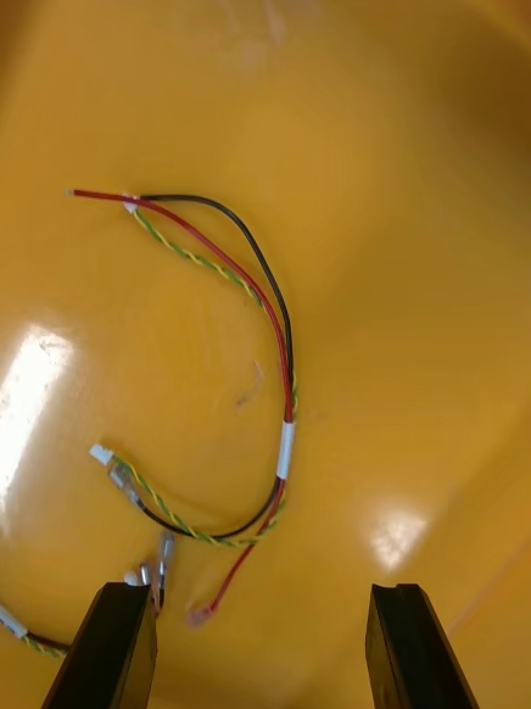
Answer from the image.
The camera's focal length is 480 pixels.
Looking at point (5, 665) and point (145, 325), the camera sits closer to point (145, 325).
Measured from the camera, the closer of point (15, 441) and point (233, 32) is point (233, 32).
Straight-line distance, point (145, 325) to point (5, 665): 16 centimetres.
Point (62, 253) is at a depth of 16 centimetres.
